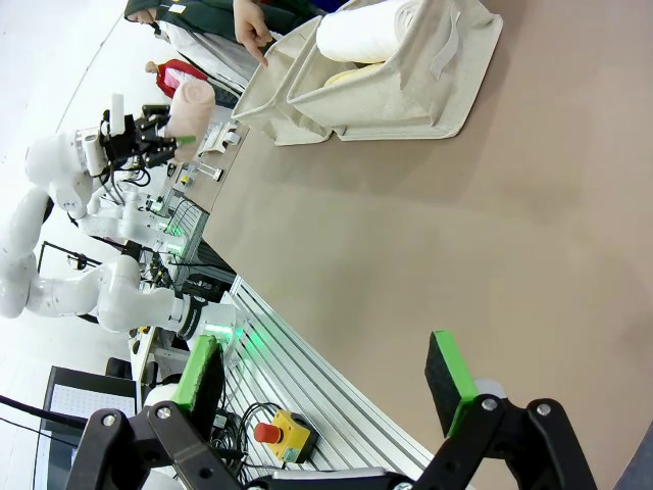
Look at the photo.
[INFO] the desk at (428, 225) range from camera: 16 inches.
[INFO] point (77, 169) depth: 22 inches.
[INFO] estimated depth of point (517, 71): 14 inches.
